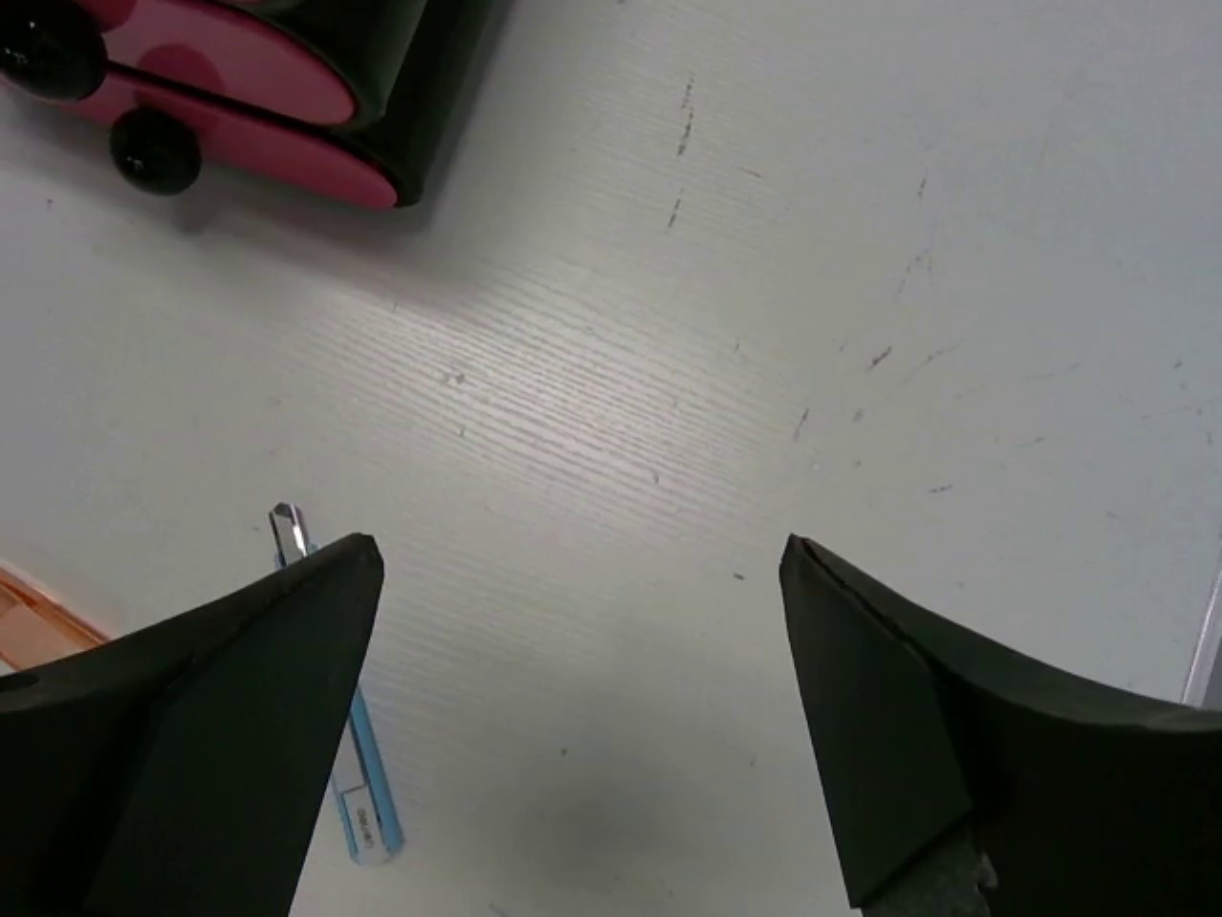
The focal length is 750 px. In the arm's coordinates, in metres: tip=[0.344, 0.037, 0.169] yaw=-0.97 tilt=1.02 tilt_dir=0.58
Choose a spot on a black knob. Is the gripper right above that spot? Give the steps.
Black knob: pixel (155, 148)
Spot straight below the gripper: (582, 562)
Error right in the picture ~ -0.158 m
Error up in the picture ~ 0.148 m
Picture right, in the arm's axes = (cos(yaw), sin(yaw)) = (cos(-0.97), sin(-0.97)) = (0.565, -0.825)
Picture up, in the arm's axes = (-sin(yaw), cos(yaw)) = (0.825, 0.565)
Move = error right * picture right + error up * picture up = -0.158 * (0.565, -0.825) + 0.148 * (0.825, 0.565) = (0.033, 0.214) m
Goal = tip + move = (0.344, 0.037) + (0.033, 0.214) = (0.377, 0.251) m
Length of the move = sqrt(0.033**2 + 0.214**2) = 0.217 m
Lined up (within 0.02 m)? 0.217 >= 0.02, so no
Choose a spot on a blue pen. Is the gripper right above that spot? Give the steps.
Blue pen: pixel (358, 778)
Spot straight below the gripper: (582, 562)
Error right in the picture ~ -0.086 m
Error up in the picture ~ -0.085 m
Picture right, in the arm's axes = (cos(yaw), sin(yaw)) = (cos(-0.97), sin(-0.97)) = (0.565, -0.825)
Picture up, in the arm's axes = (-sin(yaw), cos(yaw)) = (0.825, 0.565)
Move = error right * picture right + error up * picture up = -0.086 * (0.565, -0.825) + (-0.085) * (0.825, 0.565) = (-0.119, 0.023) m
Goal = tip + move = (0.344, 0.037) + (-0.119, 0.023) = (0.225, 0.060) m
Length of the move = sqrt((-0.119)**2 + 0.023**2) = 0.121 m
Lined up (within 0.02 m)? 0.121 >= 0.02, so no
